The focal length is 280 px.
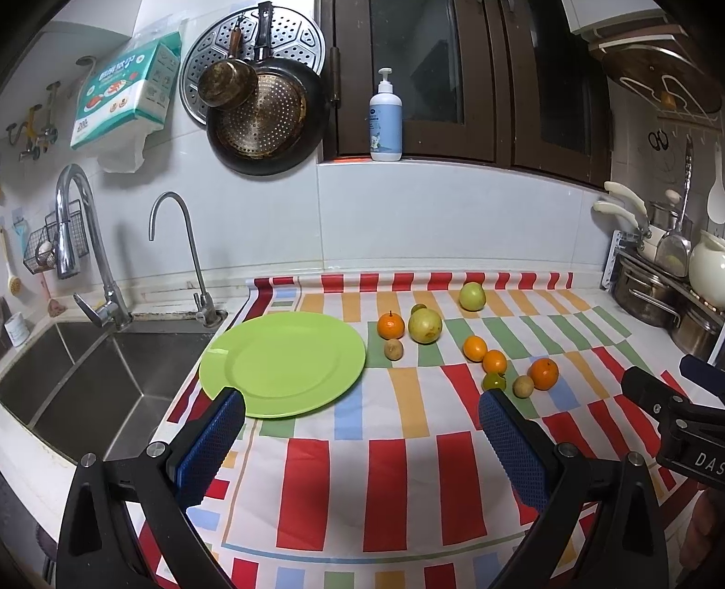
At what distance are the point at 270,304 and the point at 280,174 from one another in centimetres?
24.5

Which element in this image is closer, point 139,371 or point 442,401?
point 442,401

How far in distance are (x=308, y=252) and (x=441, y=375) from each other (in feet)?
1.121

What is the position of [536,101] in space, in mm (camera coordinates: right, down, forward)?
(396, -451, 447)

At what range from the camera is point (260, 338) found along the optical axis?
1.317ft

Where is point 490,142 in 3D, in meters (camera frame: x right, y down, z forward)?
(0.276, -0.332, 0.506)

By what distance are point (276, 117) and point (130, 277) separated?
0.532 m

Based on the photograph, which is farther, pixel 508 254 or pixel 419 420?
pixel 508 254

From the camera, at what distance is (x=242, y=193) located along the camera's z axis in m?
0.482

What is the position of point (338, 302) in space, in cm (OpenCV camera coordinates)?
(-4.4, 1.4, 51.7)

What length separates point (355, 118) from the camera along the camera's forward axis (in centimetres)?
48.7

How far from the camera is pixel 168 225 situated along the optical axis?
49.7 centimetres

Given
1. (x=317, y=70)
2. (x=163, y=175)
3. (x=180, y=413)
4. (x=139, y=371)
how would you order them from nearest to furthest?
(x=180, y=413), (x=317, y=70), (x=163, y=175), (x=139, y=371)

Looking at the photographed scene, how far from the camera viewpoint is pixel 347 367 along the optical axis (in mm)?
333

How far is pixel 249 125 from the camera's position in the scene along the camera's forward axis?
1.268ft

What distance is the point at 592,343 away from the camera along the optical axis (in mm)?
365

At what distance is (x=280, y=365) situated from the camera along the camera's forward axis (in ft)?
1.148

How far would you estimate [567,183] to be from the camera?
0.478 metres

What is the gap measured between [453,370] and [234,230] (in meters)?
0.467

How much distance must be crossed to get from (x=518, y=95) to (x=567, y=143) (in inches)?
7.07

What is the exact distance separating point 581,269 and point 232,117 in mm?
823

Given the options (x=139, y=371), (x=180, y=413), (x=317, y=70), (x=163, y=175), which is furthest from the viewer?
(x=139, y=371)

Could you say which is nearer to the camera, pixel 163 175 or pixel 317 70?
pixel 317 70
